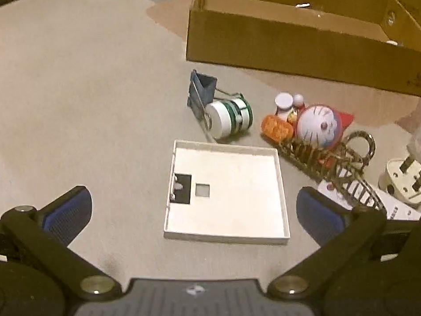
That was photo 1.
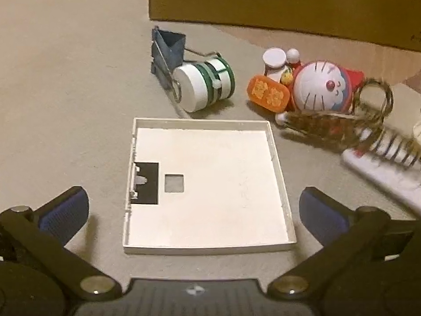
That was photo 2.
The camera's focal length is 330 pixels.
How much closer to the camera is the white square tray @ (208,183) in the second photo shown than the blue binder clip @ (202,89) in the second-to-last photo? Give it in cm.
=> 10 centimetres.
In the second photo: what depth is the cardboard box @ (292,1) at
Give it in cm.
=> 29 centimetres.
